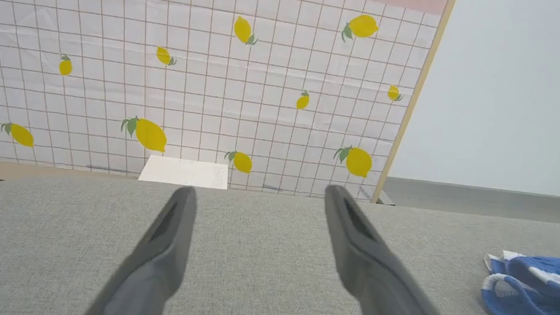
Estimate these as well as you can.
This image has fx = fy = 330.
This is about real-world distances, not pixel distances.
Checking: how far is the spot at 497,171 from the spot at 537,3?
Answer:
about 22.3in
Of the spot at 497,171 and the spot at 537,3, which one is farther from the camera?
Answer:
the spot at 497,171
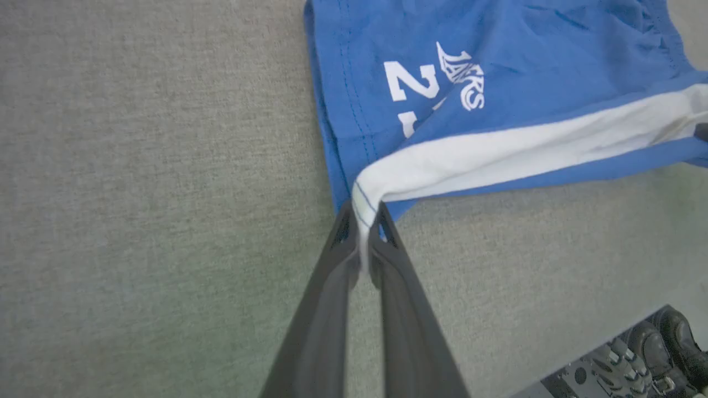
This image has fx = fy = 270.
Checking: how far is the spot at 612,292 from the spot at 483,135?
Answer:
about 6.0in
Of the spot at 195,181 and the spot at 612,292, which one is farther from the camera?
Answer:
the spot at 612,292
